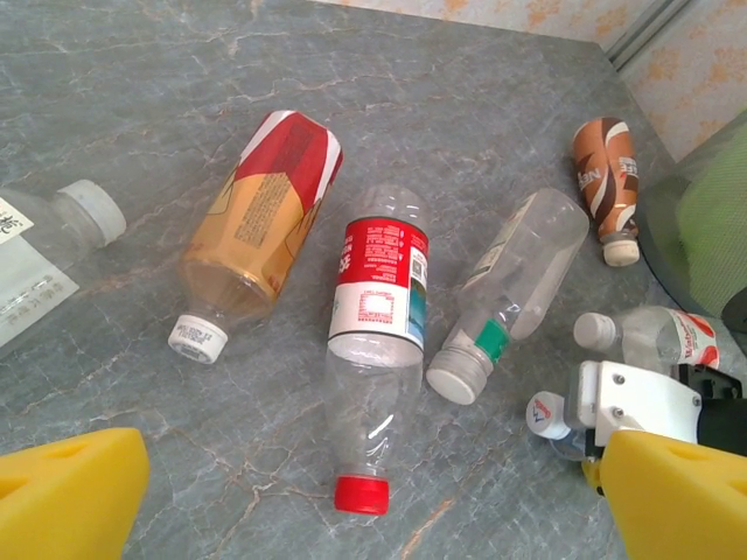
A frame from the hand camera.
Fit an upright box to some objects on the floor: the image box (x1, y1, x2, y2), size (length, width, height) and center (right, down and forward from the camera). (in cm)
- clear plastic bottle: [168, 111, 342, 364]; [17.7, 6.1, 6.7]; [-8.1, -2.6, 30.9] cm
- clear plastic bottle: [324, 186, 428, 514]; [21.8, 5.9, 6.0]; [-0.3, 3.8, 31.6] cm
- clear plastic bottle: [426, 189, 589, 405]; [19.6, 6.1, 6.9]; [10.3, 1.1, 37.2] cm

